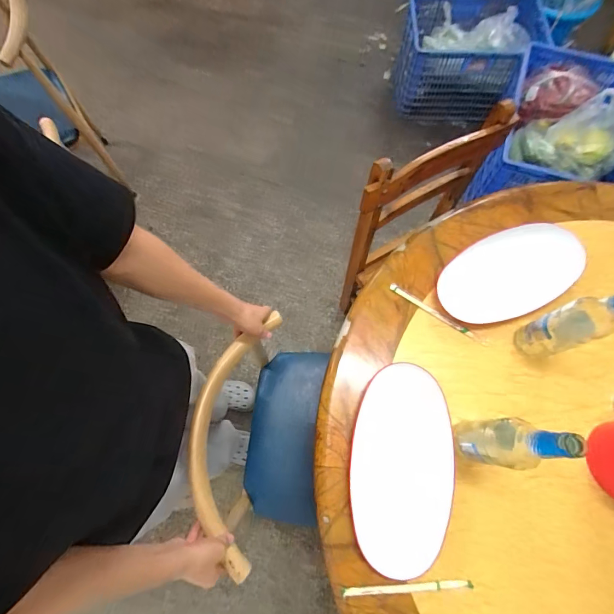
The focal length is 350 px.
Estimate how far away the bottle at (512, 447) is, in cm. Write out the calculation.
Endpoints: (453, 431), (583, 457)
Real span ≈ 19.8 cm
Span in the image = √((583 − 453)² + (457 − 431)²) = 133 px
Distance from the camera = focal length × real span ÷ span in the image = 350 × 19.8 ÷ 133 = 52.1 cm
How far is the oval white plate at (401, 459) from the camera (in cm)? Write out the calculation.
Endpoints: (401, 363), (401, 581)
Real span ≈ 39.8 cm
Span in the image = 581 − 363 = 218 px
Distance from the camera = focal length × real span ÷ span in the image = 350 × 39.8 ÷ 218 = 63.9 cm
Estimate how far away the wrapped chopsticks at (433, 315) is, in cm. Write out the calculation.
Endpoints: (389, 285), (485, 345)
Real span ≈ 23.7 cm
Span in the image = √((485 − 389)² + (345 − 285)²) = 113 px
Distance from the camera = focal length × real span ÷ span in the image = 350 × 23.7 ÷ 113 = 73.4 cm
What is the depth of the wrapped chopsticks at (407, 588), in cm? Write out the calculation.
Endpoints: (342, 593), (472, 584)
Real span ≈ 21.7 cm
Span in the image = √((472 − 342)² + (593 − 584)²) = 130 px
Distance from the camera = focal length × real span ÷ span in the image = 350 × 21.7 ÷ 130 = 58.4 cm
